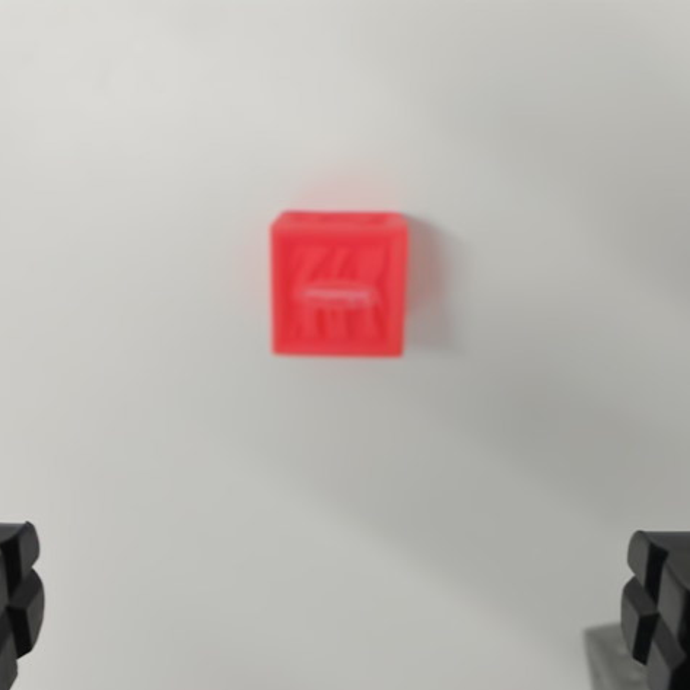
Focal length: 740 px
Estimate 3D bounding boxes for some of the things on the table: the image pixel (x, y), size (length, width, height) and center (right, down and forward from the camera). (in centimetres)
red cube block: [339, 279]; [5.4, 5.2, 5.4]; [-0.2, -3.0, 31.8] cm

